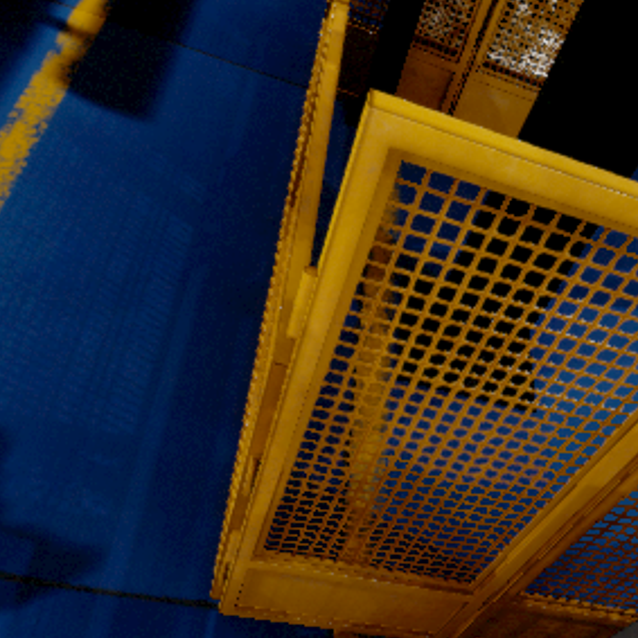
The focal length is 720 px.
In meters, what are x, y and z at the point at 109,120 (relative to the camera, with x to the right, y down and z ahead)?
(-1.20, -1.11, 4.88)

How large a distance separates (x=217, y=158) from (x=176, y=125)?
35cm

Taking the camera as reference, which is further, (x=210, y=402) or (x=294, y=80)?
(x=294, y=80)

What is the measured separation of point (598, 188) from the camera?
133cm

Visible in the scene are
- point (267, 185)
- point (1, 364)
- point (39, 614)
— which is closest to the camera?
point (39, 614)

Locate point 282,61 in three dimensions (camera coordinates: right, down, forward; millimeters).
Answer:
(-205, -1803, 5885)

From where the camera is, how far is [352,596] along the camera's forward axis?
8.83ft

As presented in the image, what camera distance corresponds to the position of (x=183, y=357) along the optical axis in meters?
3.75

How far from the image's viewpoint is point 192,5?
6.06m

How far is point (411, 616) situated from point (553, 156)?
210 centimetres

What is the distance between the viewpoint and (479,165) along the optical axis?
1334mm

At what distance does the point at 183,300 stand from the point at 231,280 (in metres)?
0.31

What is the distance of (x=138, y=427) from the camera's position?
3.40 m

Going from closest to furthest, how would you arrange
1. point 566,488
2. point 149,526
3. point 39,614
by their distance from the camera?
point 566,488, point 39,614, point 149,526

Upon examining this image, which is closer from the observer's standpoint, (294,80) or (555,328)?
(555,328)

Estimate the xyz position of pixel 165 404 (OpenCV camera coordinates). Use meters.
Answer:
(-0.70, 0.43, 3.52)

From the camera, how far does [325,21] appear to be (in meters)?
5.32

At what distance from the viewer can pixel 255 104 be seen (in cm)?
542

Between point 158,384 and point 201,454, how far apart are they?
43 cm

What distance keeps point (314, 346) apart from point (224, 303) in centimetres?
241

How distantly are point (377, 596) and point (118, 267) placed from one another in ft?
7.44

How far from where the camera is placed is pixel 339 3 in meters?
3.26

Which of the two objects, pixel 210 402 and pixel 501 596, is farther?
pixel 210 402
